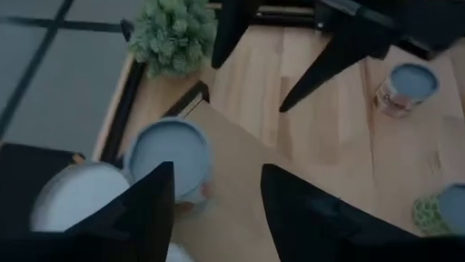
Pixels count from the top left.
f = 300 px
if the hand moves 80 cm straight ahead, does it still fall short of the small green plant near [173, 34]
No
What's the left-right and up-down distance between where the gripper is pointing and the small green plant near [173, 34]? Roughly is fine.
Left by 4 cm and up by 4 cm
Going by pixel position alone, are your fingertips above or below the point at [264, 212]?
Above
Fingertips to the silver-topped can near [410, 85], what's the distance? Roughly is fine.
44 cm
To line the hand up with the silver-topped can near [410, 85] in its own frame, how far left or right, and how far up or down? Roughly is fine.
Right by 29 cm and down by 3 cm
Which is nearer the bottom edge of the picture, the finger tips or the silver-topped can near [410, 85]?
The finger tips
